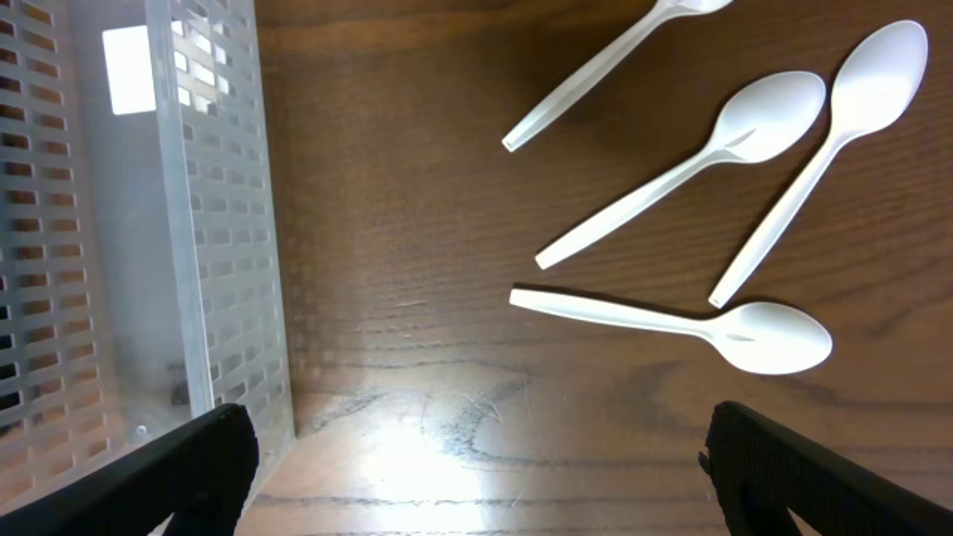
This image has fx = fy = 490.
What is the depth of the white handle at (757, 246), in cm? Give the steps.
True size ≈ 10.1 cm
Edges: (714, 304), (837, 139)
Apparent size = sqrt((837 - 714)^2 + (304 - 139)^2) = 206 px
Depth = focal length * true size / apparent size = 490 * 10.1 / 206 = 24.0 cm
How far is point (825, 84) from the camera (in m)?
0.239
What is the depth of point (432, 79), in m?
0.250
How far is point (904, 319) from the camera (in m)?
0.245
